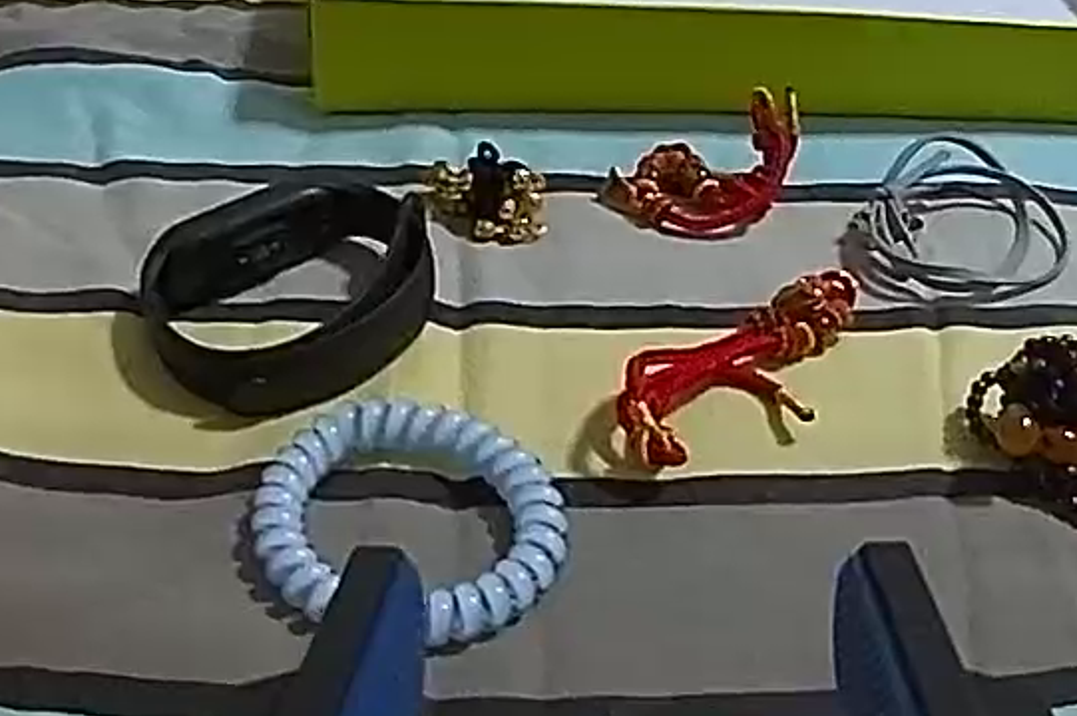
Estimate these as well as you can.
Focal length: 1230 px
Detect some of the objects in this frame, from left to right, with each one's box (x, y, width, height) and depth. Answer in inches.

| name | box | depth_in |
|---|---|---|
| black fitness band | [139, 185, 295, 233] | 10.1 |
| light blue coil bracelet | [249, 398, 320, 254] | 7.6 |
| red string bracelet | [601, 88, 201, 151] | 12.0 |
| red string bracelet | [615, 268, 245, 203] | 10.3 |

